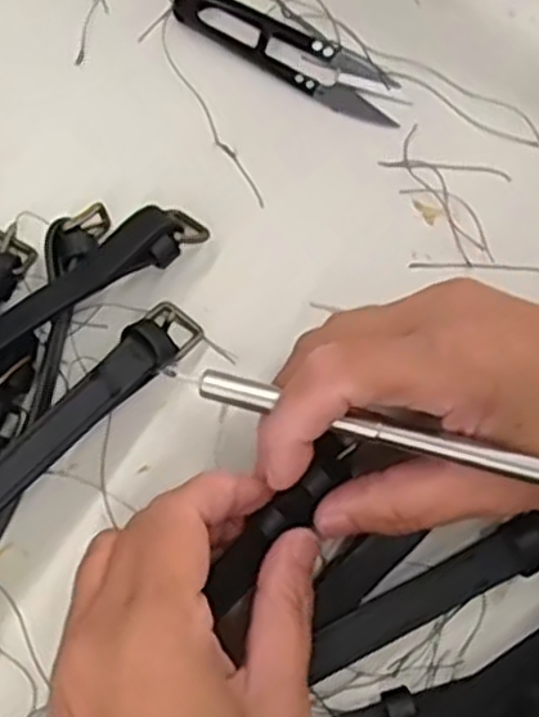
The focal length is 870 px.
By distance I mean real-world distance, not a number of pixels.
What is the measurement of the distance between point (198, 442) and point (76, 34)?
0.18 m

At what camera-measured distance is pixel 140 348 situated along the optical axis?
0.32m

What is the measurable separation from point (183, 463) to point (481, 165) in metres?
0.17

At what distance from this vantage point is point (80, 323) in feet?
1.09

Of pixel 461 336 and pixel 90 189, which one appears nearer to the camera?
pixel 461 336

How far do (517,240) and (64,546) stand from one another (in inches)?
8.23

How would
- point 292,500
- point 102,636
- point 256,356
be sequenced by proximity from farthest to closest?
point 256,356, point 292,500, point 102,636

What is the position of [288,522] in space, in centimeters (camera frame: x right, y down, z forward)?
(0.6, 5.5, 29.6)

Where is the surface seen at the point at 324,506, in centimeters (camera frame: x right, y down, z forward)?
(1.8, 4.9, 29.2)

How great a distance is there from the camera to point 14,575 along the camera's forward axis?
12.25 inches

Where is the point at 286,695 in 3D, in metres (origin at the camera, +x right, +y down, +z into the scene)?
(0.005, 0.101, 0.262)

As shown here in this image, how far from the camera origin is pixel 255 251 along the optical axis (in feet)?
1.12

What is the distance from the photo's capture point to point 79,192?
0.35 m

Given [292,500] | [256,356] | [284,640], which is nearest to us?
[284,640]

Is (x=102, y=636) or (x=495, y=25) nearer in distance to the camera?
(x=102, y=636)

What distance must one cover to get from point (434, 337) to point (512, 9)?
6.80 inches

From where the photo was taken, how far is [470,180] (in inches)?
13.83

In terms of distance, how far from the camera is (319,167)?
0.35 metres

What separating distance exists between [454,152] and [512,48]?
4.8 centimetres

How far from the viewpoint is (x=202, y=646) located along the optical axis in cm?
24.2

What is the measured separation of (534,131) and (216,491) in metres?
0.20

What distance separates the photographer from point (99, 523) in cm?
31.7

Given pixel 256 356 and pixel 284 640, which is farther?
pixel 256 356
